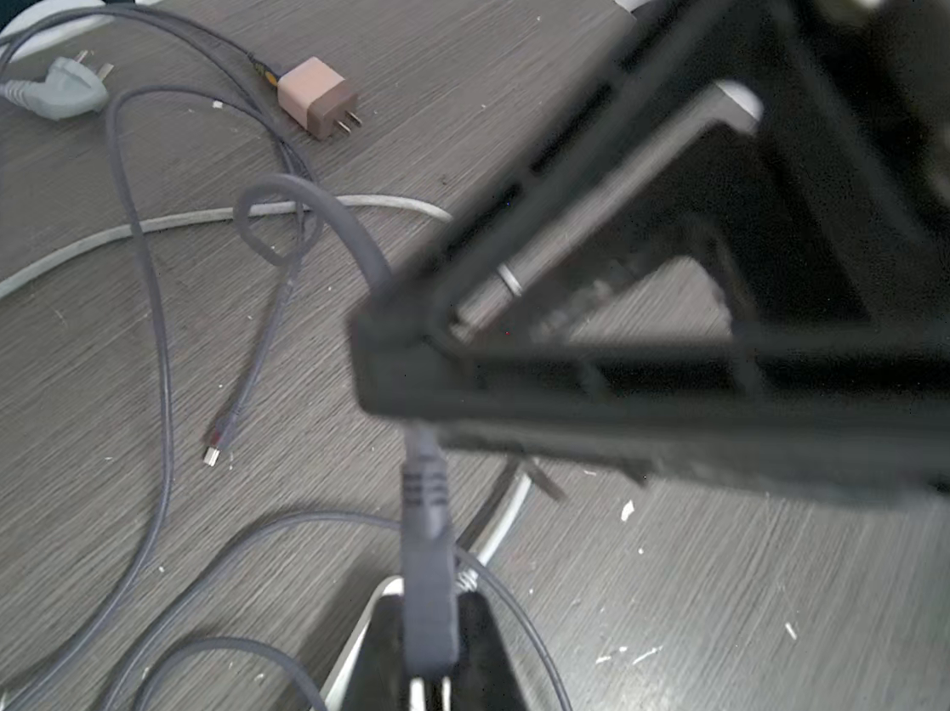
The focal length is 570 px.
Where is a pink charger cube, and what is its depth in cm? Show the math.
Location: (312, 95)
Edges: (297, 123), (343, 77)
Size in pixels = sqrt((343 - 297)^2 + (123 - 77)^2) = 65 px
True size: about 4.8 cm
Distance = focal length * true size / size in pixels = 570 * 4.8 / 65 = 42.1 cm
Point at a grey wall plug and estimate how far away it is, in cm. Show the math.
Location: (56, 87)
Edges: (10, 102), (106, 76)
Size in pixels = sqrt((106 - 10)^2 + (102 - 76)^2) = 99 px
True size: about 6.3 cm
Distance = focal length * true size / size in pixels = 570 * 6.3 / 99 = 36.3 cm
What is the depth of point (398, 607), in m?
0.09
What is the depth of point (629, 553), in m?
0.34
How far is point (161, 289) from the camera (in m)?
0.35
